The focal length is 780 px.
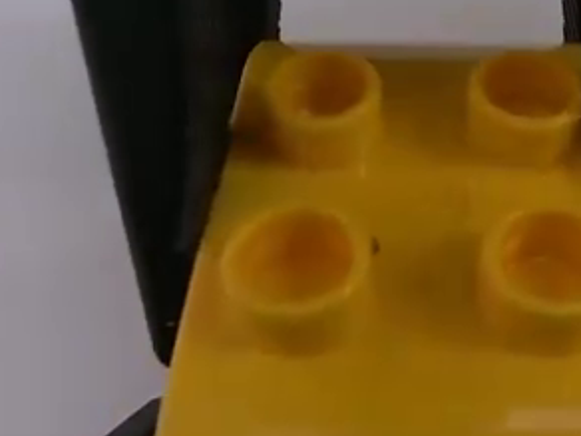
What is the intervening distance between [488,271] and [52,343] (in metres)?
0.09

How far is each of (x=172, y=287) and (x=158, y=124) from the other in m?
0.01

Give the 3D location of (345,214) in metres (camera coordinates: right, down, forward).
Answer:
(0.004, 0.000, 0.061)

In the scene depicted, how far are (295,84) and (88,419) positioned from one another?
0.07 m

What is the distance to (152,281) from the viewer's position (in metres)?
0.07

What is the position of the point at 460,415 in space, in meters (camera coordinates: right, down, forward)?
(0.011, 0.012, 0.049)

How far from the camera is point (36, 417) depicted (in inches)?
4.71

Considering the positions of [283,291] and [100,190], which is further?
[100,190]

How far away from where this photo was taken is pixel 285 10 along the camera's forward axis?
0.18 meters

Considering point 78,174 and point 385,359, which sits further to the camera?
point 78,174

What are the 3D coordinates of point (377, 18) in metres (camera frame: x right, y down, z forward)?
(0.019, -0.045, 0.172)

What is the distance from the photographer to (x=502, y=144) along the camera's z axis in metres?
0.06

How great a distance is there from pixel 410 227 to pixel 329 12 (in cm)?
12.5

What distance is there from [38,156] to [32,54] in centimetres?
3.3

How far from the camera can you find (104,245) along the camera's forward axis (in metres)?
0.14

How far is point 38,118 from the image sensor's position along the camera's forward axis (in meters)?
0.16

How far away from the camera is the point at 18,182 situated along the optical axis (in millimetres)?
152

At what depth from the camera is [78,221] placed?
0.14 m

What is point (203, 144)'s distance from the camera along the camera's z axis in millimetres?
64
